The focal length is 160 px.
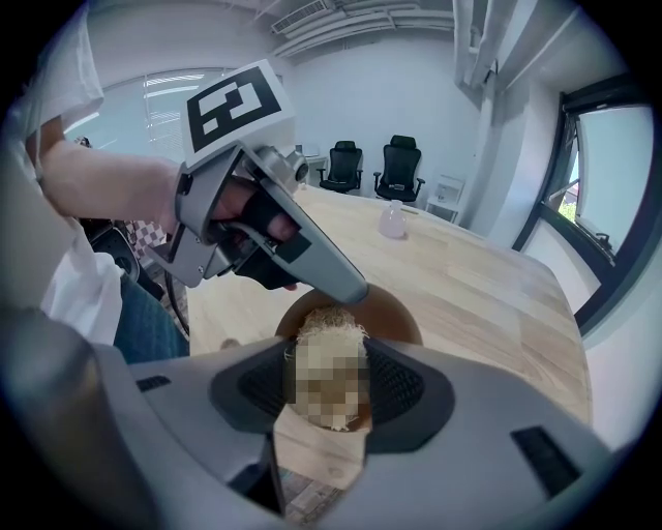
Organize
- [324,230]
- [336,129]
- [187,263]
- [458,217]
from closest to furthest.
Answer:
[187,263]
[324,230]
[458,217]
[336,129]

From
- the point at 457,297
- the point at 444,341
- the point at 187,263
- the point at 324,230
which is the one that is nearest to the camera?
the point at 187,263

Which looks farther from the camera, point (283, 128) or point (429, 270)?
point (429, 270)

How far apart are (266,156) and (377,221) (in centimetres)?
45.2

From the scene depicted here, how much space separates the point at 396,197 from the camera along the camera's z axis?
5.972 ft

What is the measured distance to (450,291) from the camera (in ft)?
0.84

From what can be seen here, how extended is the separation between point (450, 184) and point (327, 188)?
1.73 metres

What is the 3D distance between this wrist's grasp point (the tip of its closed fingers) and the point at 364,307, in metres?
0.04

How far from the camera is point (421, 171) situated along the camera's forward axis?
71.97 inches

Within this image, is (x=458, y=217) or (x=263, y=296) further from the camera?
(x=458, y=217)

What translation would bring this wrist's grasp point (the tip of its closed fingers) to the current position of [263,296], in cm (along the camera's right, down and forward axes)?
(-11.4, 0.9, 15.3)

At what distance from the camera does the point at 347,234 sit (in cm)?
42.1

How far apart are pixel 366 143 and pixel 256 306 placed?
8.764 feet

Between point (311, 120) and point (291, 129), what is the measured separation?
10.661 ft

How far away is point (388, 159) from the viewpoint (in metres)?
1.87

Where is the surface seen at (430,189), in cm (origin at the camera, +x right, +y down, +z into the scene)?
(141.1, -101.6, 188.1)

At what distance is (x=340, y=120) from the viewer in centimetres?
199.5

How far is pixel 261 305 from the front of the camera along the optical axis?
24.4cm

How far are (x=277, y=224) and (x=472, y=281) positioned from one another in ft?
1.30

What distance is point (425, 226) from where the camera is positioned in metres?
0.47

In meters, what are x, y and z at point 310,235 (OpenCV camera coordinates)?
(-0.012, -0.015, 0.092)

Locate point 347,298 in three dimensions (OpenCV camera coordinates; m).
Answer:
(0.012, 0.028, 0.115)

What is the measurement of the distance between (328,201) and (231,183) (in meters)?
0.59

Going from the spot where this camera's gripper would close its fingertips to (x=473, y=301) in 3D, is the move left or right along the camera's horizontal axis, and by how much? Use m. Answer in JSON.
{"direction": "right", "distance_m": 0.281}

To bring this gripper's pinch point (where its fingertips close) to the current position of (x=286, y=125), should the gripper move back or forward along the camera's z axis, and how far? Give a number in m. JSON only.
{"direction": "back", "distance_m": 0.035}

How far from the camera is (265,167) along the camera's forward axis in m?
0.07

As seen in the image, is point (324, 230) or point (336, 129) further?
point (336, 129)
